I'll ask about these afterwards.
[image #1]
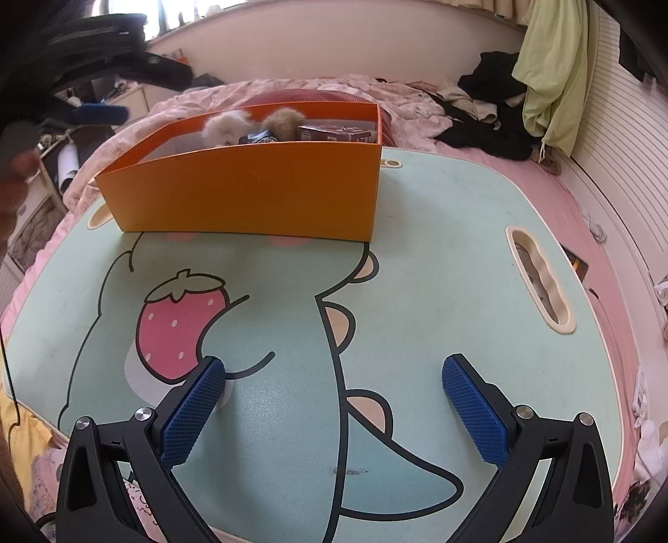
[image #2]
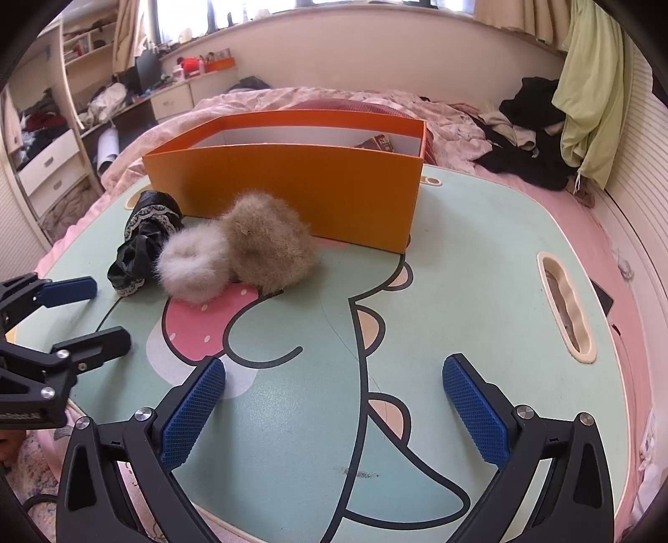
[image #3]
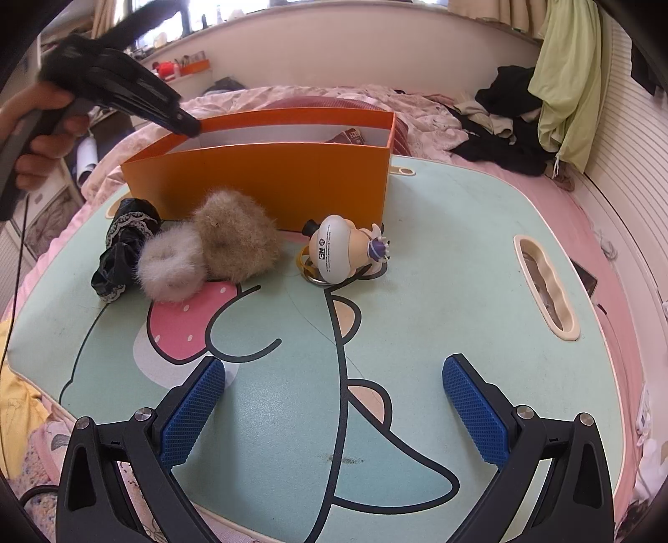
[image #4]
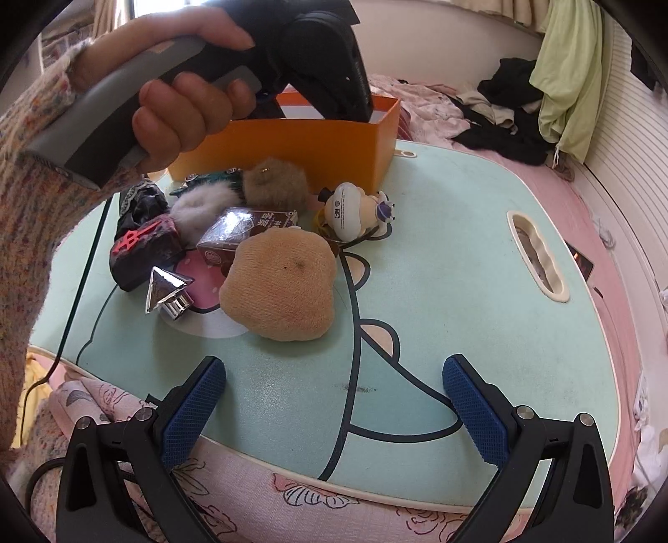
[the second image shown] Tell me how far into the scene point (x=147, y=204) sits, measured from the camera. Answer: 14.8 cm from the camera.
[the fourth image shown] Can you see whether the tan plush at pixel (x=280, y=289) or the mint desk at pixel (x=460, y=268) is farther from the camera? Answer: I think the mint desk.
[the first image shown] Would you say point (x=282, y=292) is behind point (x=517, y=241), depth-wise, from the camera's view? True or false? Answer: false
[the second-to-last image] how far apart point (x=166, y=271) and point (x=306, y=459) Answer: Around 12.1 cm, point to point.
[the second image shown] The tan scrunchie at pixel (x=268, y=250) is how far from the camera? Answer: 13.0 cm.
